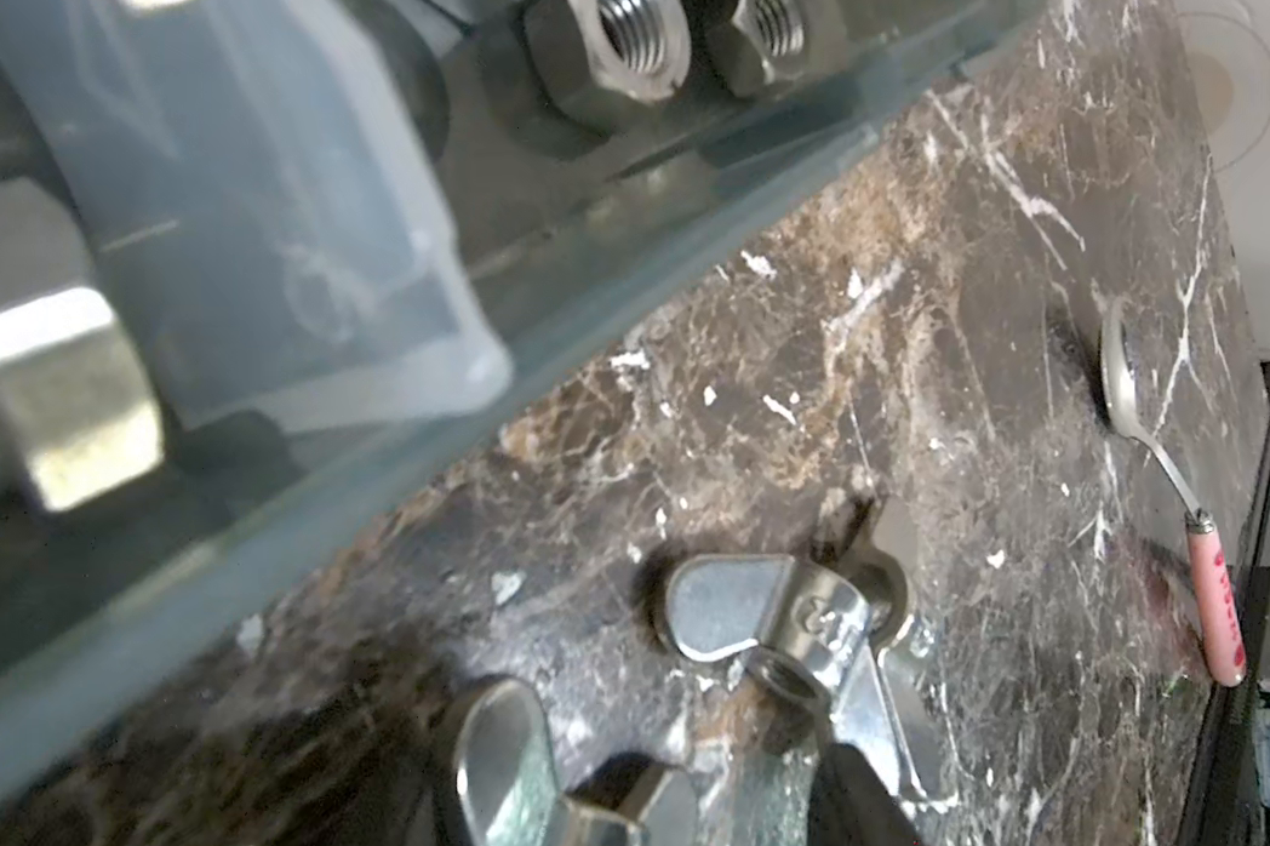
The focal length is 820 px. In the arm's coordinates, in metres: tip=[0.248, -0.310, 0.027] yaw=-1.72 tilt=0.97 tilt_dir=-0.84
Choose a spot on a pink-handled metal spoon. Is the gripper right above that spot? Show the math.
Pink-handled metal spoon: pixel (1207, 565)
Going straight down, the gripper lands at: (579, 789)
Offset right in the picture ≈ 0.310 m
Offset up in the picture ≈ 0.015 m
Picture right, in the arm's axes = (cos(yaw), sin(yaw)) = (cos(-1.72), sin(-1.72)) = (-0.149, -0.989)
Picture up, in the arm's axes = (-sin(yaw), cos(yaw)) = (0.989, -0.149)
Move = offset right · picture right + offset up · picture up = 0.310 · (-0.149, -0.989) + 0.015 · (0.989, -0.149) = (-0.031, -0.309) m
Goal = tip + move = (0.248, -0.310) + (-0.031, -0.309) = (0.217, -0.619) m
Length of the move = √((-0.031)² + (-0.309)²) = 0.311 m
Lined up (within 0.02 m)? 0.311 ≥ 0.02, so no
